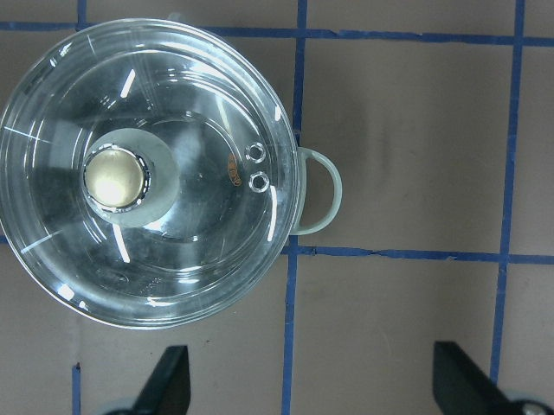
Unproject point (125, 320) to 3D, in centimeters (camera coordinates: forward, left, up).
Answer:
(32.8, 12.8, -9.5)

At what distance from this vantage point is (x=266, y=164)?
0.324 m

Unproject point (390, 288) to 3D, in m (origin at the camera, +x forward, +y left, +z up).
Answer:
(0.453, -0.123, -0.094)

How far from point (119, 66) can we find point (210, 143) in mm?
109

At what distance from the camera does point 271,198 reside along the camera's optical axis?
0.327 metres

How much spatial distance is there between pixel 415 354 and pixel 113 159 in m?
0.384

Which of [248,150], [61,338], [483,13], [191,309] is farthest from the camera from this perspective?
[61,338]

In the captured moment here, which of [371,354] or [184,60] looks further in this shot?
[371,354]

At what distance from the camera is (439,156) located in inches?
17.40

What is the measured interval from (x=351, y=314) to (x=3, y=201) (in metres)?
0.355

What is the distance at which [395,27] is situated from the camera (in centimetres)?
43.3

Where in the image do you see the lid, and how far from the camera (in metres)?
(151, 173), 0.265 metres

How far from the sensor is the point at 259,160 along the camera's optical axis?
0.992ft

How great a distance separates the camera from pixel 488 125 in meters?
0.439

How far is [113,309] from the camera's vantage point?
33.2cm

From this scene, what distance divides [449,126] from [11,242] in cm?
43.2

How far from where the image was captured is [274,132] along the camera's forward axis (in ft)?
1.048

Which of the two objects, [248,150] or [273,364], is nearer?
[248,150]
